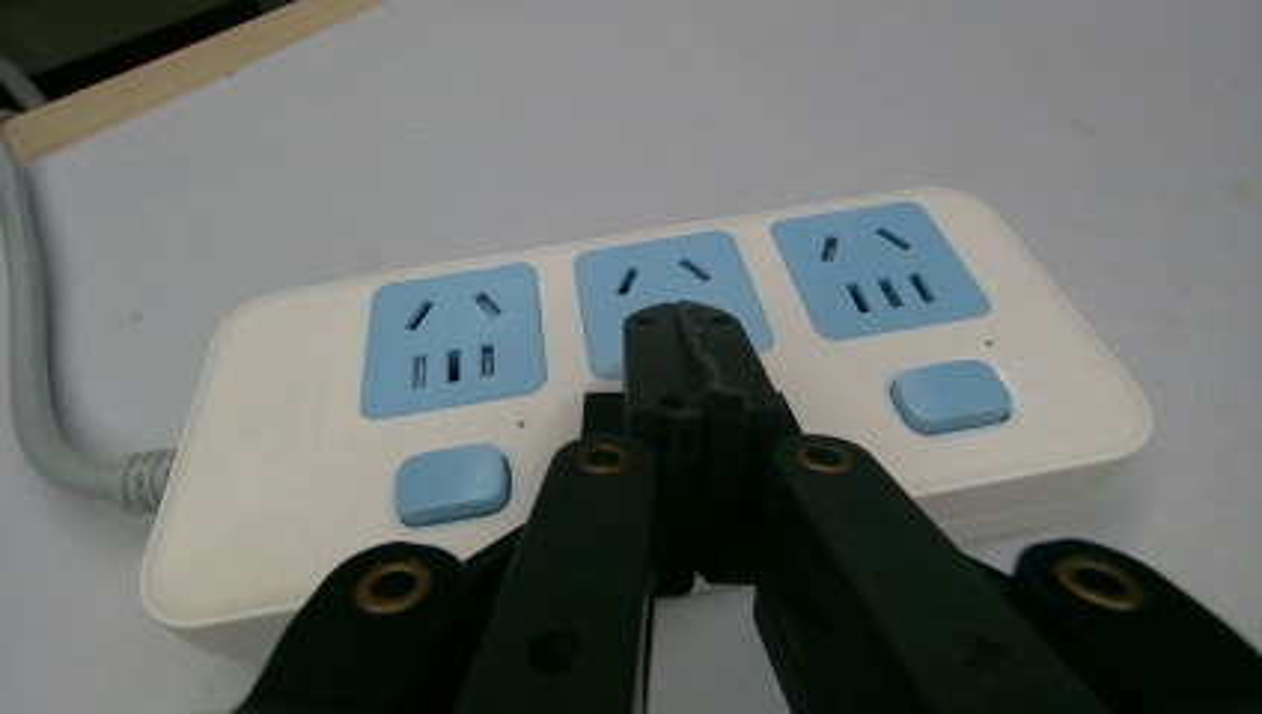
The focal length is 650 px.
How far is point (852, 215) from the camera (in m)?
0.140
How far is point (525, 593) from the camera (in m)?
0.056
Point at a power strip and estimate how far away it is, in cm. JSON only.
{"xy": [388, 409], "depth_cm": 11.7}
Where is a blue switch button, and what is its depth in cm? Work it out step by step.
Position in the image: (953, 397)
Edge pixels: (896, 406), (1005, 386)
Size in the image = sqrt((1005 - 896)^2 + (406 - 386)^2) = 111 px
Real size ≈ 1.9 cm
Distance = focal length * real size / size in the image = 650 * 1.9 / 111 = 11.1 cm
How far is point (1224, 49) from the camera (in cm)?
22.1
